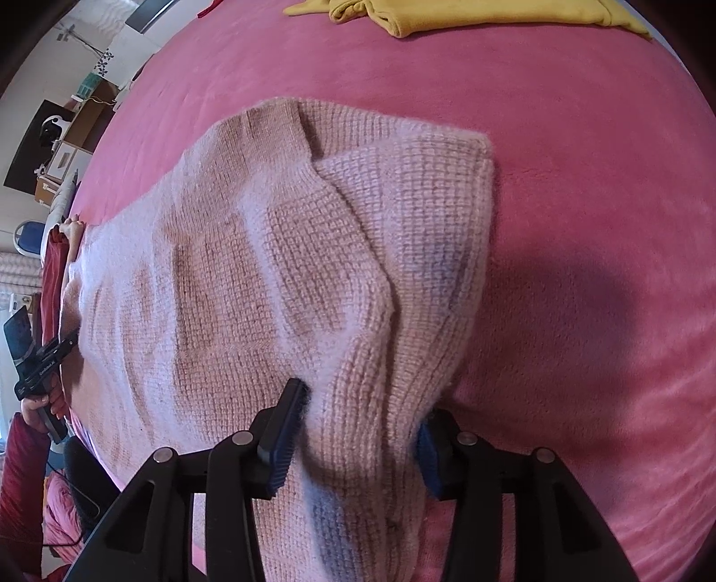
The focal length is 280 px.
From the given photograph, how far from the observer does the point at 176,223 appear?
7.35 inches

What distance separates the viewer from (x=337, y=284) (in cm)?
13.1

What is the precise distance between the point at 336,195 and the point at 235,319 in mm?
93

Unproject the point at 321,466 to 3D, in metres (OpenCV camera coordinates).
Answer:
(-0.014, 0.068, 0.103)

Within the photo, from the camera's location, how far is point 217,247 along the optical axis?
0.546 feet

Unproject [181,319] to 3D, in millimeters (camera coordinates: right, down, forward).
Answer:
(-121, 9, 165)

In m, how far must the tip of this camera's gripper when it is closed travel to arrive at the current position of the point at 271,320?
0.058

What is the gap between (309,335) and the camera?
0.134m

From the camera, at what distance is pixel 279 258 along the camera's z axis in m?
0.139

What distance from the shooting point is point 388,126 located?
0.132m

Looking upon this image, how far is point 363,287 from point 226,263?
0.315ft

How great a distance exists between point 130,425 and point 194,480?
0.838 ft

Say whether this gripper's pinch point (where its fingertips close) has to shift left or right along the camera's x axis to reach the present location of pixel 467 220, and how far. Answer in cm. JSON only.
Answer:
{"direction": "right", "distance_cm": 4.8}

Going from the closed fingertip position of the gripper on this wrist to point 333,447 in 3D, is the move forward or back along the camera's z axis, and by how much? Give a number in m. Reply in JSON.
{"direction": "back", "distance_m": 0.026}

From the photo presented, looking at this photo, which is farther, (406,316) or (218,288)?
(218,288)

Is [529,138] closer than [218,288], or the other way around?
[529,138]

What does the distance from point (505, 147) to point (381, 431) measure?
15.1 centimetres

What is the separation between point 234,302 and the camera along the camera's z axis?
0.157m

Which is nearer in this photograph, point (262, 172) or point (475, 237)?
point (475, 237)

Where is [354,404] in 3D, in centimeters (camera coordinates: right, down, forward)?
(0.0, 3.9, 10.5)

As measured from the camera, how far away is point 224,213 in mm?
170

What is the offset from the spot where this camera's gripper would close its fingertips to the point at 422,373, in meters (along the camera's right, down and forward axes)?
(0.027, -0.010, -0.021)

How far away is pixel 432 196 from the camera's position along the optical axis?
11.1 cm

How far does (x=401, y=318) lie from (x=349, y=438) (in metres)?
0.055

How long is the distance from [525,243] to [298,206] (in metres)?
0.118
